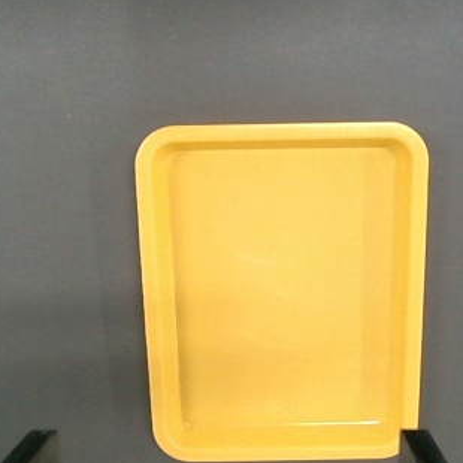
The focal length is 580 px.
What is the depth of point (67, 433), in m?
0.610
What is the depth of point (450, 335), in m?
0.581
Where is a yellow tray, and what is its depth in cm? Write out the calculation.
Position in the image: (284, 230)
Endpoints: (281, 125), (287, 458)
Apparent span = √((287 − 281)² + (458 − 125)²) = 333 px
True span ≈ 32.9 cm
Distance from the camera = focal length × true span ÷ apparent span = 580 × 32.9 ÷ 333 = 57.3 cm
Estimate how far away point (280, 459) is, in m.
0.584
